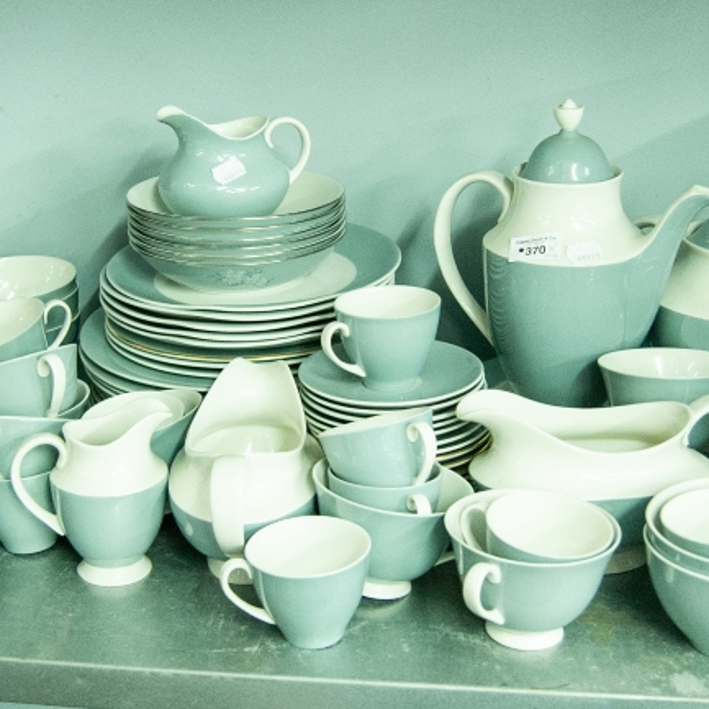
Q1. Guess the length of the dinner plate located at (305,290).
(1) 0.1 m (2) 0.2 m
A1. 2

